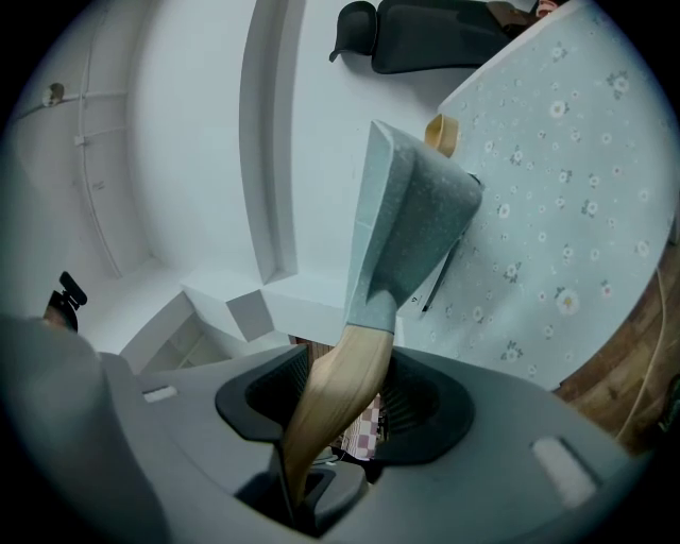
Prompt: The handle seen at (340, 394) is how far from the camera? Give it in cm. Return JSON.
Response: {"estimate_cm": 6.0}

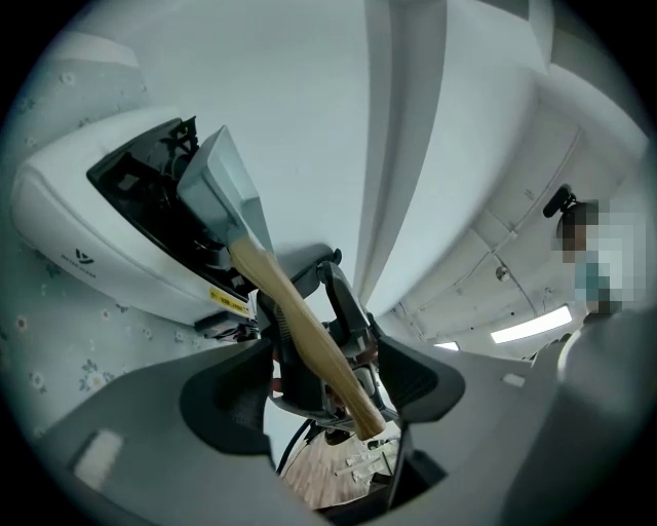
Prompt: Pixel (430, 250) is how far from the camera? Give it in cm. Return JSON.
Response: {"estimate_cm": 144.5}

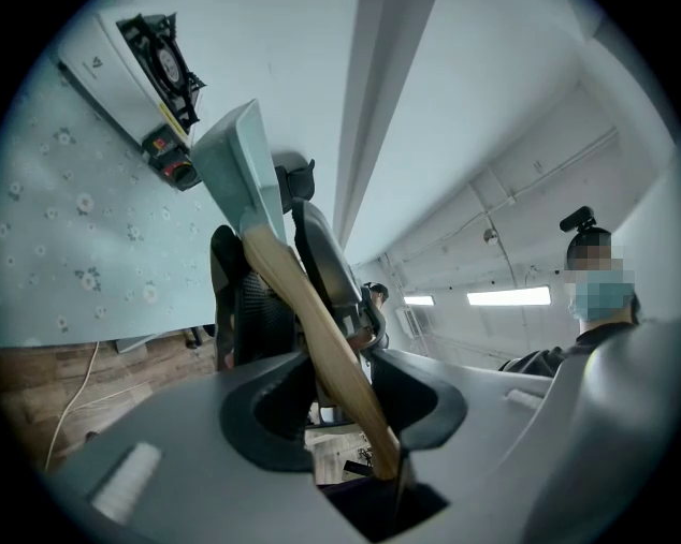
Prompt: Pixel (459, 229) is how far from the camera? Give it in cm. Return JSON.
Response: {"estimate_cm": 205.9}

